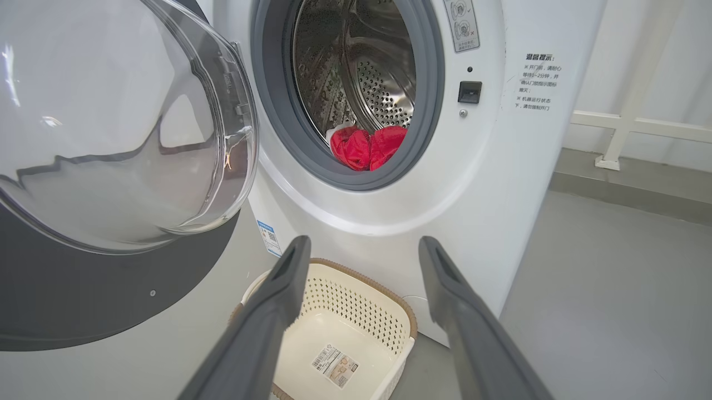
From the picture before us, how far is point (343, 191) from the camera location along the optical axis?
50.9cm

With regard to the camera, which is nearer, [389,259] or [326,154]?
[389,259]

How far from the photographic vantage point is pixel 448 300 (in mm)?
77

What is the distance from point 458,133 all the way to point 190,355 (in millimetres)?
696

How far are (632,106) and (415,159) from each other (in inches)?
40.24

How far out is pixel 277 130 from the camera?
531 millimetres

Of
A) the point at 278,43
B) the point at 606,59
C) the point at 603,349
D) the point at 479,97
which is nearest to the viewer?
the point at 479,97

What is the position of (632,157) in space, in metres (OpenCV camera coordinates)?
(1.123, -0.266, 1.057)

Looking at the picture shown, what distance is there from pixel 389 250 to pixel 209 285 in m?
0.566

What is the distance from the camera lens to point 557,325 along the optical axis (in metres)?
0.588

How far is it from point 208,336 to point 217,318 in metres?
0.052

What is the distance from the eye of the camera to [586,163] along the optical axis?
3.411ft

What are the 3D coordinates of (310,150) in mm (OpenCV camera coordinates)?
(-90, -143, 540)

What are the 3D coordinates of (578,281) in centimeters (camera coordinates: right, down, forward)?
(57.0, 15.0, 68.1)

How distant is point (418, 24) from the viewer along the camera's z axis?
29.4 cm

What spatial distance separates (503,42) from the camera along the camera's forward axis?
253mm

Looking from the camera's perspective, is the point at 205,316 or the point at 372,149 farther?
the point at 205,316

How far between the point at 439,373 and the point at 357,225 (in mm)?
329

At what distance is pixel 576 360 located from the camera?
0.522 meters

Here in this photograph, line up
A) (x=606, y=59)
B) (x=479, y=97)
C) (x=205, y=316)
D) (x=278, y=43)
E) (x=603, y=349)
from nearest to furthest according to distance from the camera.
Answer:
(x=479, y=97)
(x=278, y=43)
(x=603, y=349)
(x=205, y=316)
(x=606, y=59)

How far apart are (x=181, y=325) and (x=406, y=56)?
867mm

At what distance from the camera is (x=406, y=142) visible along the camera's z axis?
0.376m

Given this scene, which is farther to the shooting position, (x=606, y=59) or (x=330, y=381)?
(x=606, y=59)
